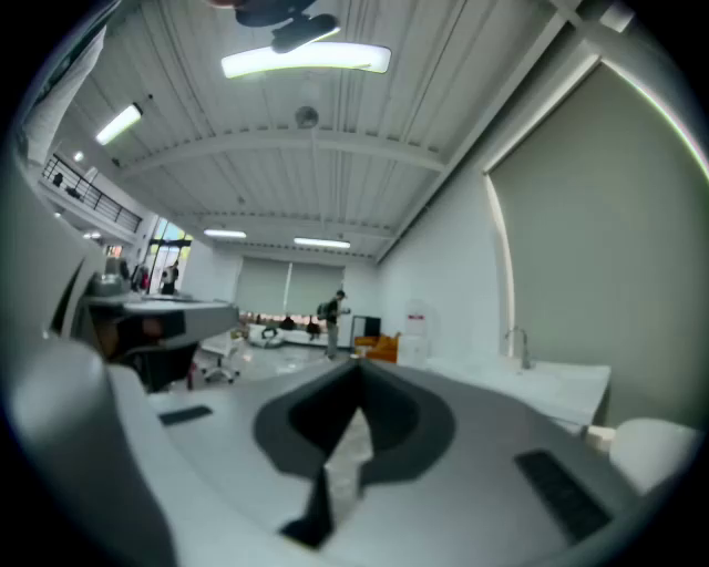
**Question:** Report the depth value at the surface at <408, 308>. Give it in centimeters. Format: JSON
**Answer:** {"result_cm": 208.4}

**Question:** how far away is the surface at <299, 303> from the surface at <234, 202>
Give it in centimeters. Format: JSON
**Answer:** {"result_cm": 326.3}

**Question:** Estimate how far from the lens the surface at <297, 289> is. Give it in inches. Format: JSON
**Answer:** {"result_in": 196.1}

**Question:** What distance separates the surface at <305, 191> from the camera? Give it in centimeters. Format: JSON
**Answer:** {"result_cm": 243.7}

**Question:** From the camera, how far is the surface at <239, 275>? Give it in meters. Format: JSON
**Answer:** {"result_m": 4.767}

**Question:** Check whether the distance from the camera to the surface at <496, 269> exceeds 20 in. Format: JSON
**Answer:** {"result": true}

